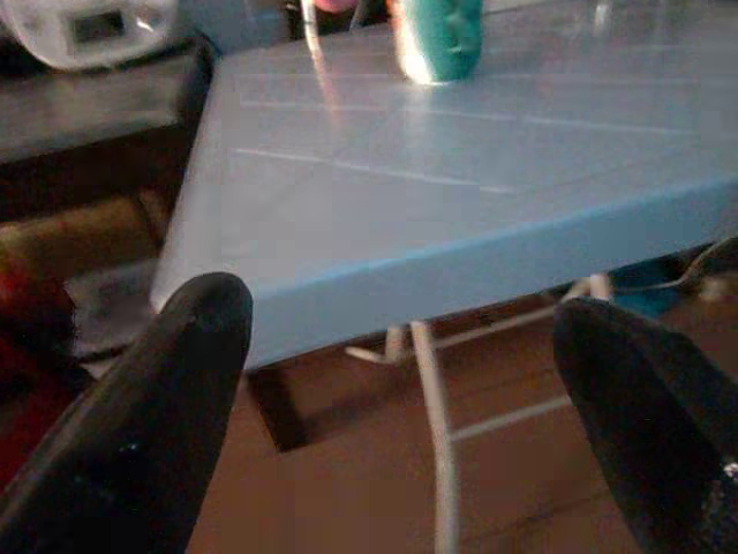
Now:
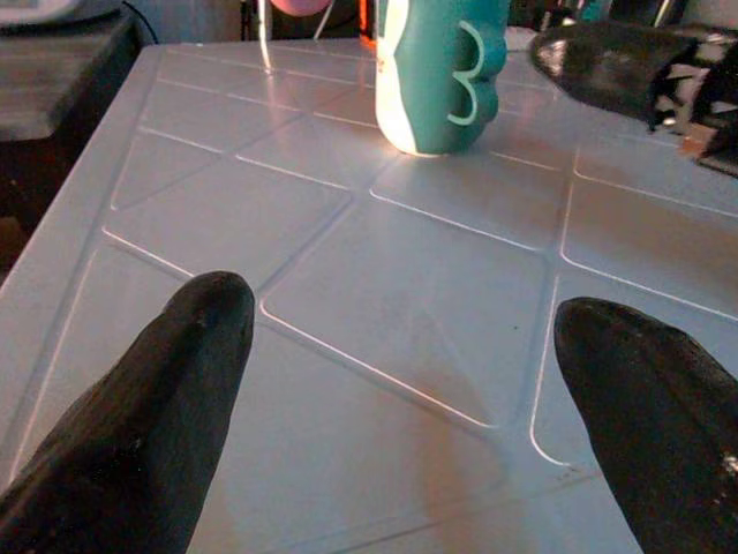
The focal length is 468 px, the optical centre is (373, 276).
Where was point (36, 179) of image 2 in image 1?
[169, 155]
